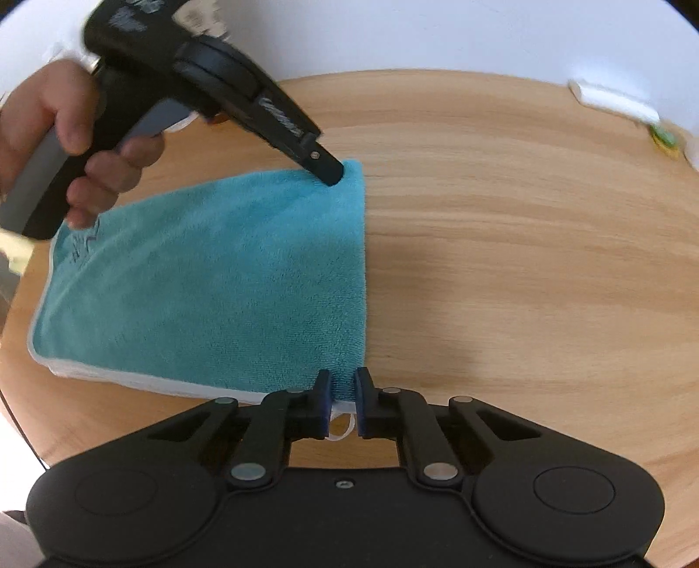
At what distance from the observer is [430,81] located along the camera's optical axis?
1.013ft

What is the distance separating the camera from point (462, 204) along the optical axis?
9.89 inches

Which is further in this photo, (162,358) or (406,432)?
(162,358)

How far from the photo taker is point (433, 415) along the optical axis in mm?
84

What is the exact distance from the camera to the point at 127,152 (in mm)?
142

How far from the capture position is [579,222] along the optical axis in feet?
0.738

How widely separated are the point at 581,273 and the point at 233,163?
1.152 ft

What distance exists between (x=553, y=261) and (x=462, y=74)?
0.834 ft

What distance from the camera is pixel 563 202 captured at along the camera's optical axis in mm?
235

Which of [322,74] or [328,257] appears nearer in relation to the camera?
[328,257]

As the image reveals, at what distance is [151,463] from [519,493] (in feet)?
0.238

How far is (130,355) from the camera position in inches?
9.28

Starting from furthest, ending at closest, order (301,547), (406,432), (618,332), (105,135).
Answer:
1. (618,332)
2. (105,135)
3. (406,432)
4. (301,547)

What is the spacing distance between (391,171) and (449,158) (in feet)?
0.188

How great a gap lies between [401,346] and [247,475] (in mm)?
172

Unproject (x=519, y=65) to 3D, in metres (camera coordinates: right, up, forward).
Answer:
(0.201, 0.281, 0.262)

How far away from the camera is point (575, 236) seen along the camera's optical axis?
0.726ft

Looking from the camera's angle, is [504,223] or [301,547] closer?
[301,547]

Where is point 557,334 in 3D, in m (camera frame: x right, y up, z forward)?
(0.150, -0.020, 0.197)

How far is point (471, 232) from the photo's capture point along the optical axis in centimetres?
24.0

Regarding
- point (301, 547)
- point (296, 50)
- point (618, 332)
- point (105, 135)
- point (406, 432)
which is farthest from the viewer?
point (296, 50)

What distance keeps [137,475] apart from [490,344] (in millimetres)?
210

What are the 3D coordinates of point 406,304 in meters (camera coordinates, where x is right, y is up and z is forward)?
(0.042, 0.001, 0.228)
